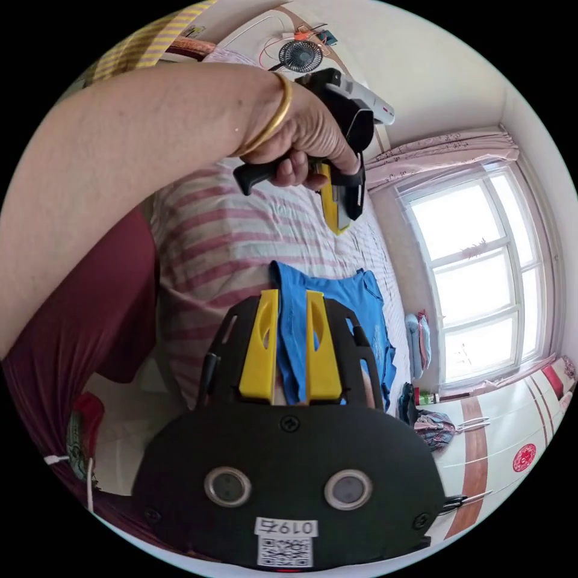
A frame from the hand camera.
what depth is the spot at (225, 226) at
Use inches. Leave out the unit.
8.7
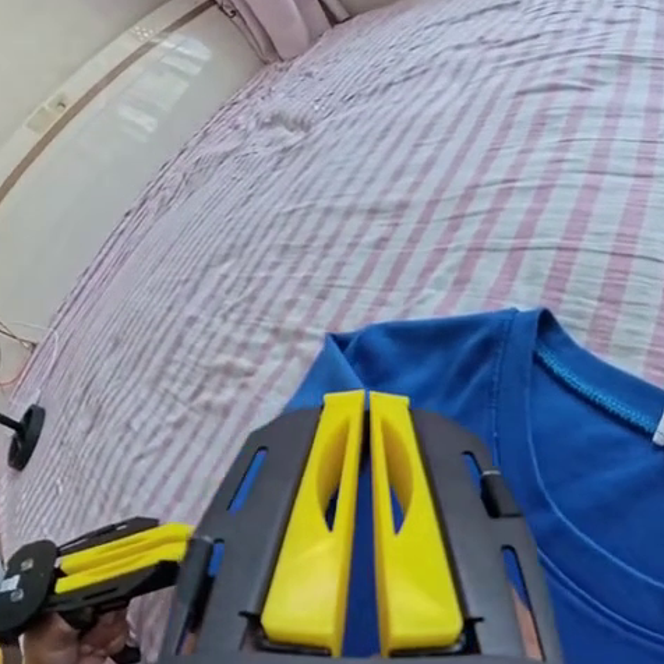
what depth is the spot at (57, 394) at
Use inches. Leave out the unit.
37.9
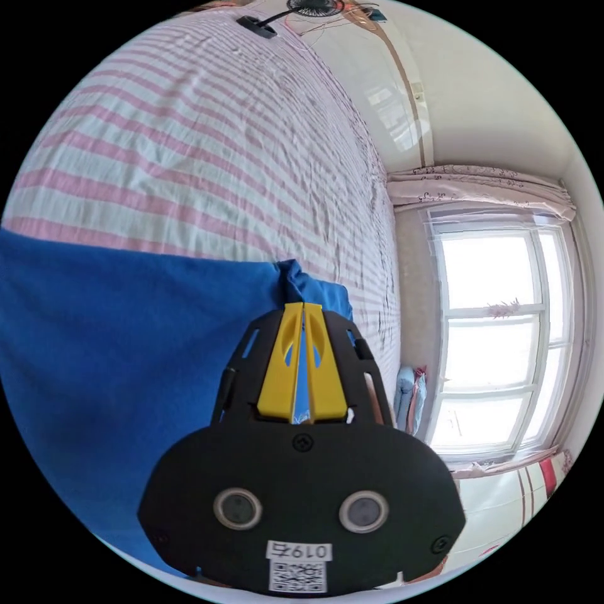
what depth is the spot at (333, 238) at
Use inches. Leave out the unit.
16.4
